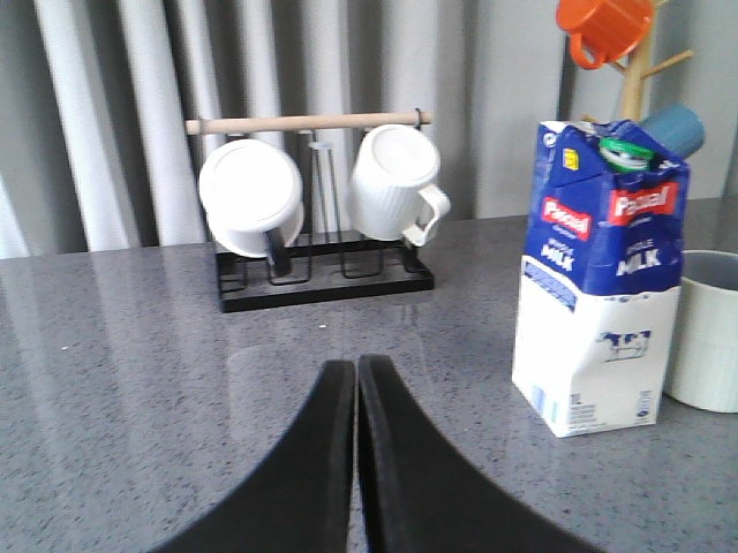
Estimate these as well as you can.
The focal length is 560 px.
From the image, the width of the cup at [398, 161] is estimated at 9.0 cm.
